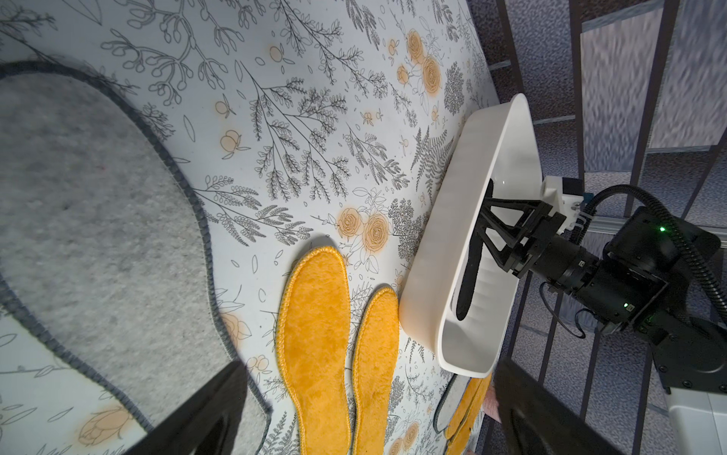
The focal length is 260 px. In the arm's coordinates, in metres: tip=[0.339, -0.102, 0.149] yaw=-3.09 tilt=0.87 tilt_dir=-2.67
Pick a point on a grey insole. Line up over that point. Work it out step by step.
Grey insole: pixel (104, 264)
Going straight down, the gripper lands at: (235, 282)
Offset right in the picture ≈ -0.063 m
Offset up in the picture ≈ 0.028 m
Picture right, in the arm's axes = (cos(yaw), sin(yaw)) = (cos(-3.09), sin(-3.09)) = (-0.999, -0.052)
Picture up, in the arm's axes = (-sin(yaw), cos(yaw)) = (0.052, -0.999)
Move = offset right * picture right + offset up * picture up = -0.063 * (-0.999, -0.052) + 0.028 * (0.052, -0.999) = (0.064, -0.025) m
New position = tip + move = (0.339, -0.102) + (0.064, -0.025) = (0.403, -0.127) m
Length of the move = sqrt(0.064^2 + (-0.025)^2) = 0.069 m
Lined up before moving (within 0.02 m)? 0.069 >= 0.02, so no
